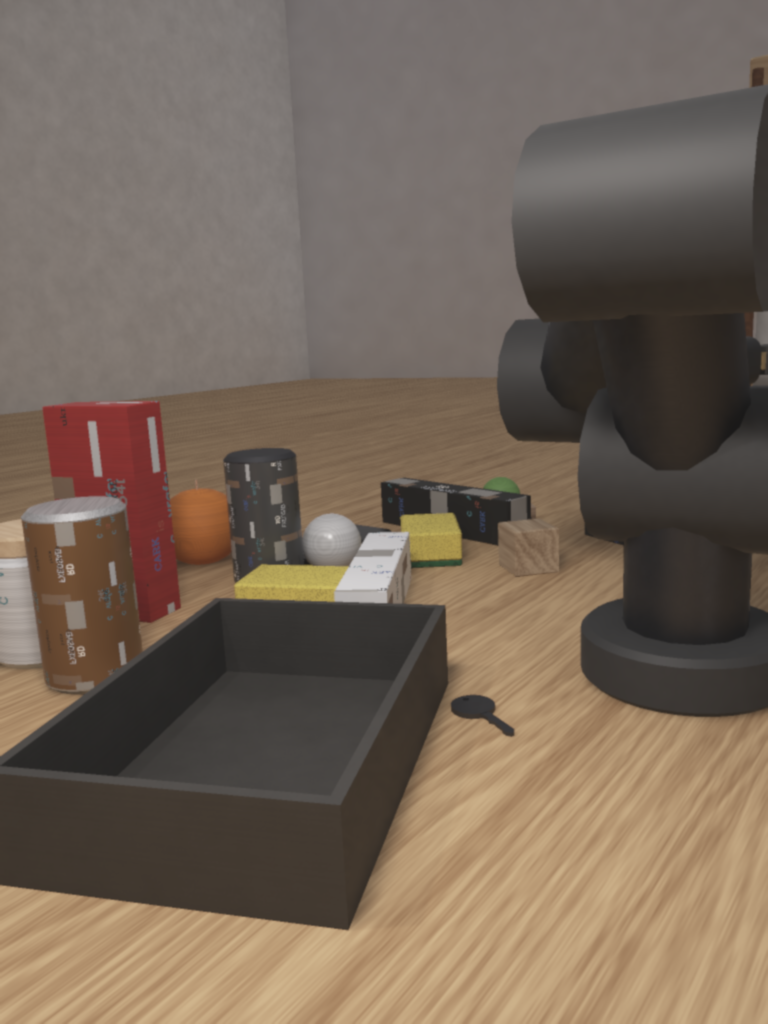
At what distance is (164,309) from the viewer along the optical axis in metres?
3.462

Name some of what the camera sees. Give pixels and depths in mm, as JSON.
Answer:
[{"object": "box", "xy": [126, 472], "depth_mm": 669}, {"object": "sponge", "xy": [433, 540], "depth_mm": 807}]

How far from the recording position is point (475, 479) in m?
1.263

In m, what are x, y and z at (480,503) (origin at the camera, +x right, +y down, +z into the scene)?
(0.101, -0.009, 0.887)

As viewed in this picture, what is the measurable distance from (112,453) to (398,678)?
35.5 cm

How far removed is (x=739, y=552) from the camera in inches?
19.45

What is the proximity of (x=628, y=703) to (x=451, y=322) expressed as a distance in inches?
131.12

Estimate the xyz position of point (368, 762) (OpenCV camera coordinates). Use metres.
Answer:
(-0.007, 0.105, 0.355)

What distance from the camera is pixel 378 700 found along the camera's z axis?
0.521 meters

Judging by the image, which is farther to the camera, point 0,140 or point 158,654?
point 0,140

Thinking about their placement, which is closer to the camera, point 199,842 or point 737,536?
point 199,842

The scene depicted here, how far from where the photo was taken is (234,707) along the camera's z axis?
1.710 feet

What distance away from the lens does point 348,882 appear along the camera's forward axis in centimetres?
32.6

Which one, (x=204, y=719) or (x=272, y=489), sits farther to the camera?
(x=272, y=489)

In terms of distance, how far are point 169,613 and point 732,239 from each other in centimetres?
52.5

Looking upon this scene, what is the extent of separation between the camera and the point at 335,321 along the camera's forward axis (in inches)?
159.96

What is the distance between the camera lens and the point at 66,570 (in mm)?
537

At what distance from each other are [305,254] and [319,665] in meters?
3.791
